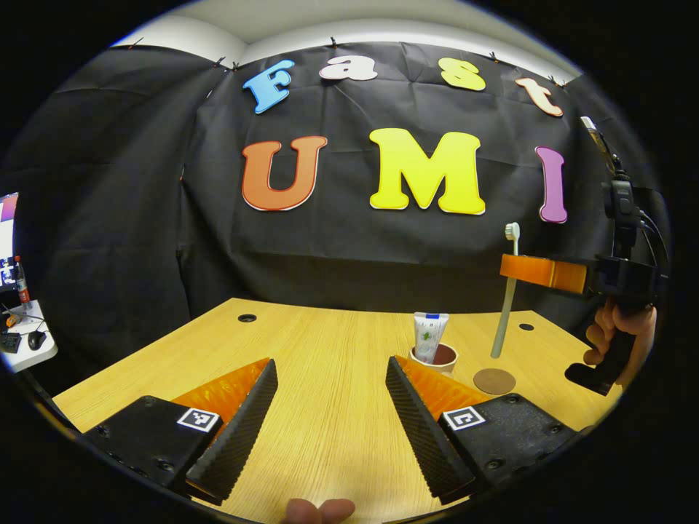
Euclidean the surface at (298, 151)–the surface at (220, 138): 29.9cm
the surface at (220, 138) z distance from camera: 61.7cm
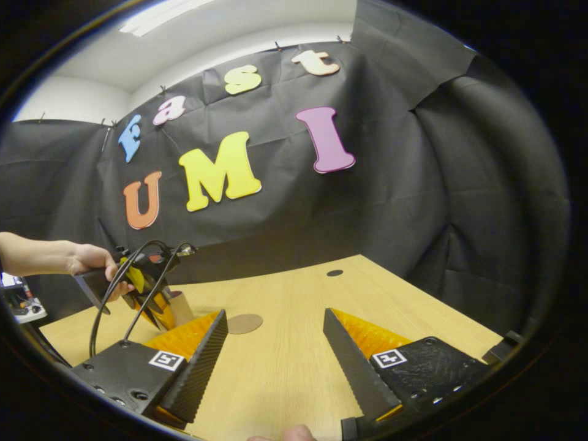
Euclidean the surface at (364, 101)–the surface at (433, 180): 41.6cm
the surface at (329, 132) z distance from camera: 60.3cm
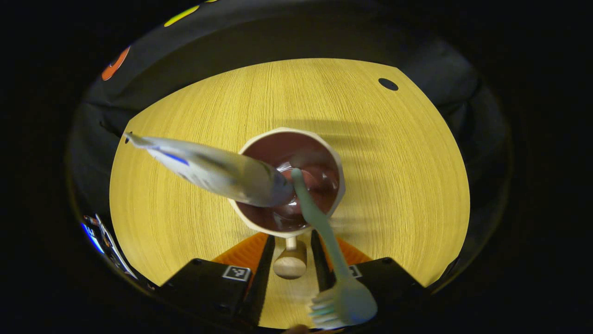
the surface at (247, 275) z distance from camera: 6.5cm
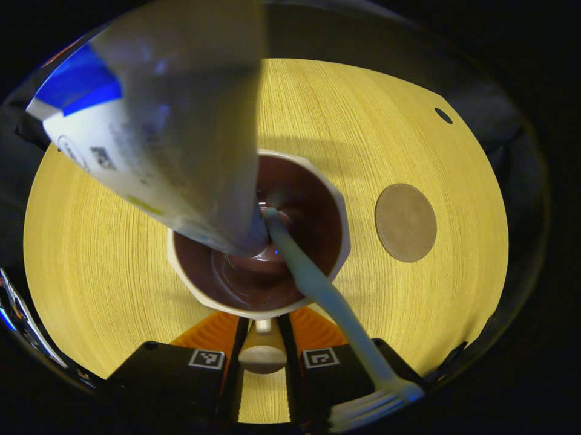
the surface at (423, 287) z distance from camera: 21.6cm
